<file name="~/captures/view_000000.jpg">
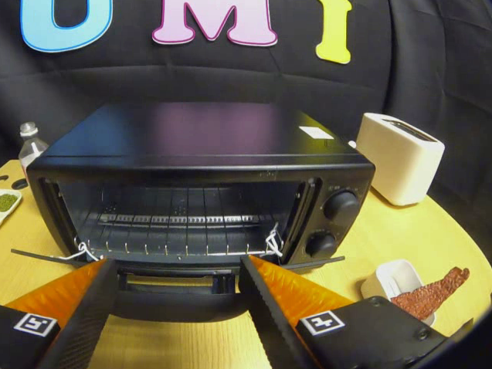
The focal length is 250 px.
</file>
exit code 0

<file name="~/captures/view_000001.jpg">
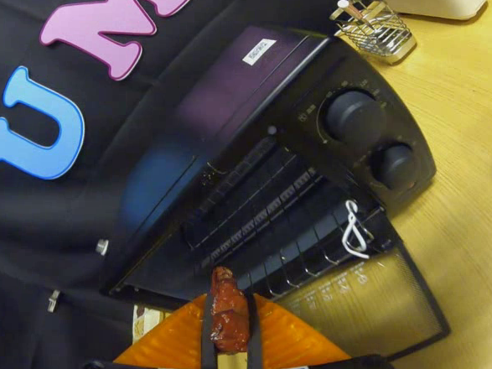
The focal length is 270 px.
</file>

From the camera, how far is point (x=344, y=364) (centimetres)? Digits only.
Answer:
6.5
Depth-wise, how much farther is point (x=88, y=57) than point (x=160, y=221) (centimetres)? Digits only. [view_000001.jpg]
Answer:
33.5
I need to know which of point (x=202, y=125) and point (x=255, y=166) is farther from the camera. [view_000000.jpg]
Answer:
point (x=202, y=125)
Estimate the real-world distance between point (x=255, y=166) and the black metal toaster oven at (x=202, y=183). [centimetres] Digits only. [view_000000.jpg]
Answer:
4.5
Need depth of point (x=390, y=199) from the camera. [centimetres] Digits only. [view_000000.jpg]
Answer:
48.7
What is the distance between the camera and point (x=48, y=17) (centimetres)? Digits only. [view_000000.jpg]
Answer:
36.5
